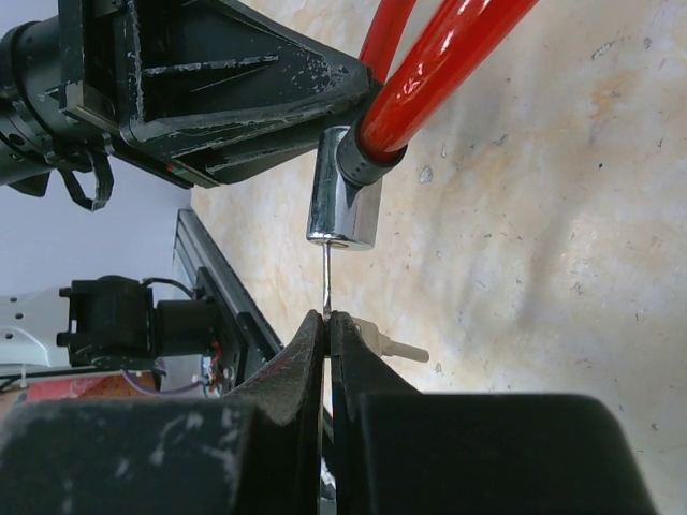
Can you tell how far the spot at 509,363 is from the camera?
0.160m
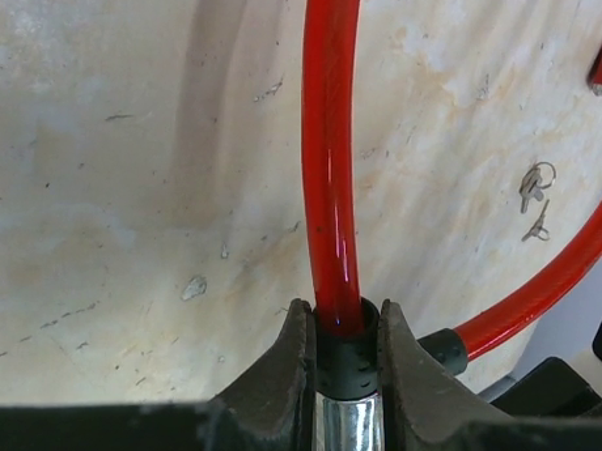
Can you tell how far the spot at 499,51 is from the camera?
0.242m
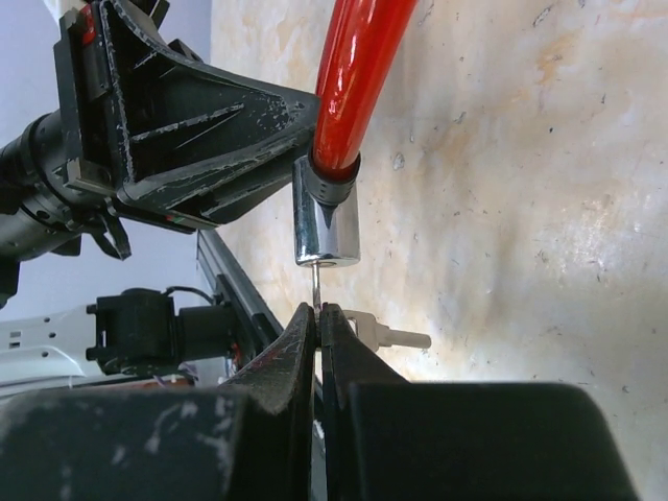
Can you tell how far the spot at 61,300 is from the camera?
0.697m
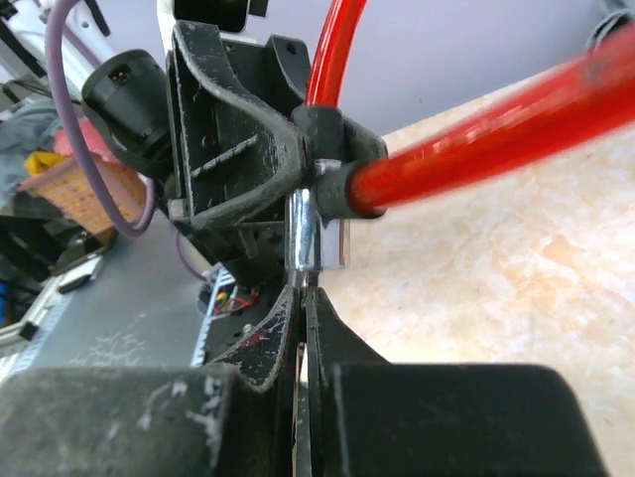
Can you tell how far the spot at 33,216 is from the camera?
0.821m
